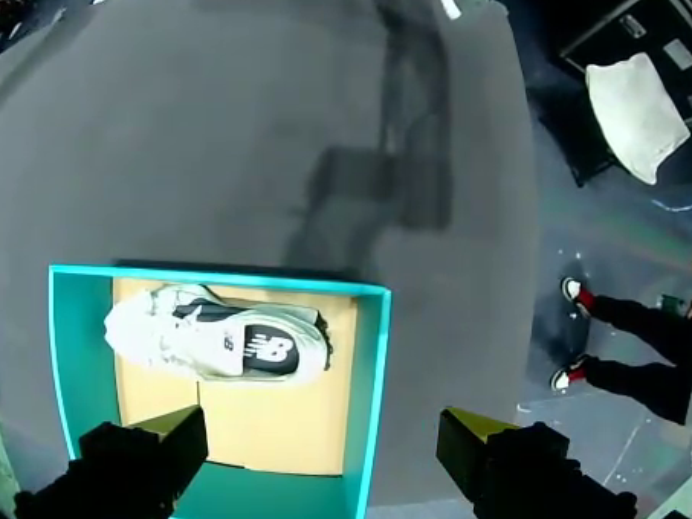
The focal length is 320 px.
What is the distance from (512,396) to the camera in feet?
1.446

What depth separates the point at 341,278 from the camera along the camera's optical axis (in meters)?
0.420

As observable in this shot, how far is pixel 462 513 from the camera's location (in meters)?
1.118

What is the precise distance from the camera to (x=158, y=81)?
0.405 metres

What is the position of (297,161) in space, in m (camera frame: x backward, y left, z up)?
(-0.421, 0.065, 0.134)

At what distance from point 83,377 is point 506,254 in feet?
2.038

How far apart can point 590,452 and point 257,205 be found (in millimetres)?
2138

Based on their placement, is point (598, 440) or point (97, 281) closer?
point (97, 281)

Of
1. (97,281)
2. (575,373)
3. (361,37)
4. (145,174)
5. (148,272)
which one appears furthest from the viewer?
(575,373)

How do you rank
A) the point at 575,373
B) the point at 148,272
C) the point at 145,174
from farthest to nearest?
the point at 575,373
the point at 145,174
the point at 148,272

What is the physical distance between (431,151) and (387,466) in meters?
0.471

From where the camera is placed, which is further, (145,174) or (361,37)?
(361,37)

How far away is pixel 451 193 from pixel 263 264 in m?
0.279

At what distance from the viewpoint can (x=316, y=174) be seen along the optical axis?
0.423 meters

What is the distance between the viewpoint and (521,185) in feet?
1.501

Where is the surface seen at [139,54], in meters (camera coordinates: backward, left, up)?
(-0.402, 0.358, 0.383)

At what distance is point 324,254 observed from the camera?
0.419m

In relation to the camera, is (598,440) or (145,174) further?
(598,440)

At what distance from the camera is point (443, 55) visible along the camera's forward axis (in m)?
0.455

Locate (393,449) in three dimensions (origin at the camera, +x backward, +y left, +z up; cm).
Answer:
(-41.3, -7.2, -27.7)

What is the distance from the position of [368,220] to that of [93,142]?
18.49 inches

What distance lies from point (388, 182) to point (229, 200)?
215 millimetres

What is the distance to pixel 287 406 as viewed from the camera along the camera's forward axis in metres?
0.399
